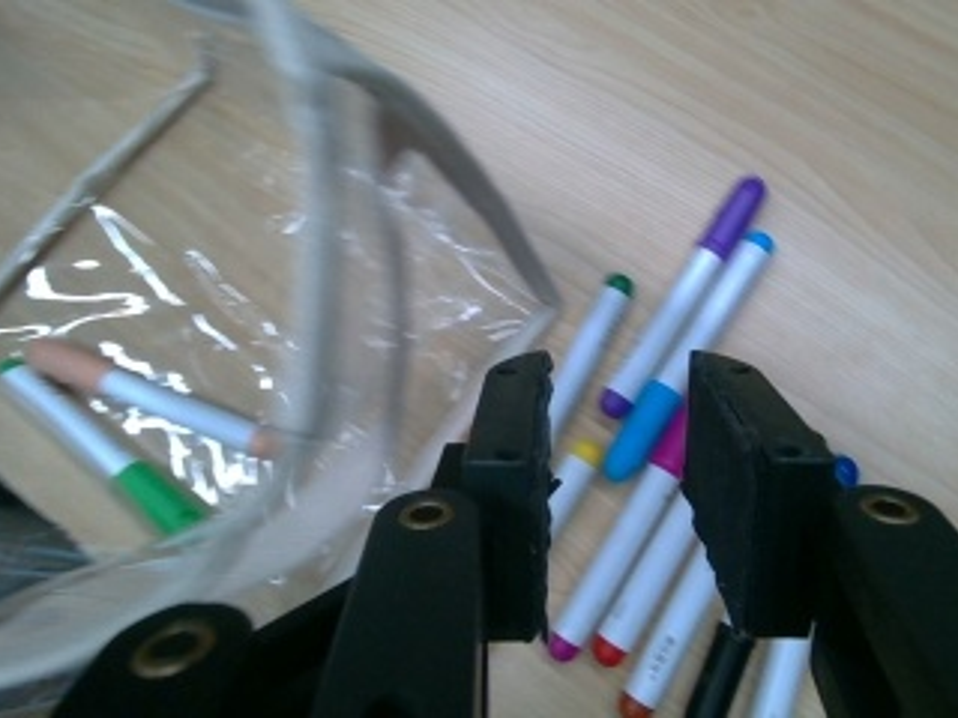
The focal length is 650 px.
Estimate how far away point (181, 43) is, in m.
0.367
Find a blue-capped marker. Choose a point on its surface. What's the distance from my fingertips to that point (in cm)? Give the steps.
Where the fingertips would meet: pixel (613, 397), depth ≈ 11.2 cm
Blue-capped marker: pixel (657, 402), depth ≈ 28.6 cm
Ahead = object depth − fingertip depth = 28.6 − 11.2 = 17.4 cm
Right of the fingertips ≈ 3.3 cm
Down from the fingertips ≈ 1.3 cm
Total distance = √(ahead² + right² + down²) = √(17.4² + 3.3² + 1.3²) = 17.8 cm
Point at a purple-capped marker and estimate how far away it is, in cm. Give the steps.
Location: (737, 213)
Edge pixels: (605, 414), (758, 181)
Size in pixels = √((758 − 605)² + (414 − 181)²) = 279 px
Actual size ≈ 13.3 cm
Depth = focal length × actual size ÷ size in pixels = 650 × 13.3 ÷ 279 = 31.0 cm
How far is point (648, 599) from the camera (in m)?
0.269
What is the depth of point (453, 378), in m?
0.309
